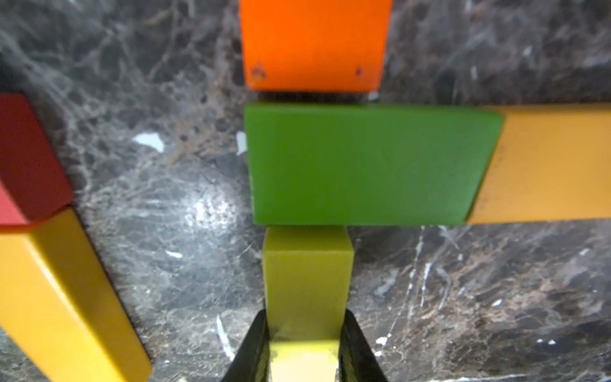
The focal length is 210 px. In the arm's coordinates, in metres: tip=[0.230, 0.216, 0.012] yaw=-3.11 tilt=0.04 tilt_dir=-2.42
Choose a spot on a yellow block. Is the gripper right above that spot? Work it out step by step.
Yellow block: pixel (308, 280)
Going straight down, the gripper lands at: (304, 316)
Error right in the image ≈ 0.001 m
Error up in the image ≈ 0.034 m
Image right, in the arm's axes = (cos(yaw), sin(yaw)) = (cos(-3.11), sin(-3.11)) = (-1.000, -0.032)
Image up, in the arm's axes = (-sin(yaw), cos(yaw)) = (0.032, -1.000)
Move = error right · image right + error up · image up = 0.001 · (-1.000, -0.032) + 0.034 · (0.032, -1.000) = (0.000, -0.034) m
New position = tip + move = (0.230, 0.216) + (0.000, -0.034) = (0.230, 0.182) m
Distance to move = √(0.000² + (-0.034)²) = 0.034 m
Lined up (within 0.02 m)? 0.034 ≥ 0.02, so no
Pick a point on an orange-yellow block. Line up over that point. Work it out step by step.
Orange-yellow block: pixel (545, 162)
Going straight down, the gripper lands at: (304, 316)
Error right in the image ≈ 0.062 m
Error up in the image ≈ 0.070 m
Image right, in the arm's axes = (cos(yaw), sin(yaw)) = (cos(-3.11), sin(-3.11)) = (-1.000, -0.032)
Image up, in the arm's axes = (-sin(yaw), cos(yaw)) = (0.032, -1.000)
Move = error right · image right + error up · image up = 0.062 · (-1.000, -0.032) + 0.070 · (0.032, -1.000) = (-0.060, -0.072) m
New position = tip + move = (0.230, 0.216) + (-0.060, -0.072) = (0.170, 0.144) m
Distance to move = √((-0.060)² + (-0.072)²) = 0.094 m
Already lined up (within 0.02 m)? 0.094 ≥ 0.02, so no
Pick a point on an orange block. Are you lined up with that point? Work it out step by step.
Orange block: pixel (314, 43)
Going straight down, the gripper lands at: (304, 316)
Error right in the image ≈ 0.001 m
Error up in the image ≈ 0.094 m
Image right, in the arm's axes = (cos(yaw), sin(yaw)) = (cos(-3.11), sin(-3.11)) = (-1.000, -0.032)
Image up, in the arm's axes = (-sin(yaw), cos(yaw)) = (0.032, -1.000)
Move = error right · image right + error up · image up = 0.001 · (-1.000, -0.032) + 0.094 · (0.032, -1.000) = (0.002, -0.094) m
New position = tip + move = (0.230, 0.216) + (0.002, -0.094) = (0.232, 0.122) m
Distance to move = √(0.002² + (-0.094)²) = 0.094 m
Lined up (within 0.02 m)? 0.094 ≥ 0.02, so no
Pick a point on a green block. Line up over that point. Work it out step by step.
Green block: pixel (364, 166)
Going straight down, the gripper lands at: (304, 316)
Error right in the image ≈ 0.014 m
Error up in the image ≈ 0.070 m
Image right, in the arm's axes = (cos(yaw), sin(yaw)) = (cos(-3.11), sin(-3.11)) = (-1.000, -0.032)
Image up, in the arm's axes = (-sin(yaw), cos(yaw)) = (0.032, -1.000)
Move = error right · image right + error up · image up = 0.014 · (-1.000, -0.032) + 0.070 · (0.032, -1.000) = (-0.012, -0.070) m
New position = tip + move = (0.230, 0.216) + (-0.012, -0.070) = (0.218, 0.146) m
Distance to move = √((-0.012)² + (-0.070)²) = 0.071 m
Already lined up (within 0.02 m)? 0.071 ≥ 0.02, so no
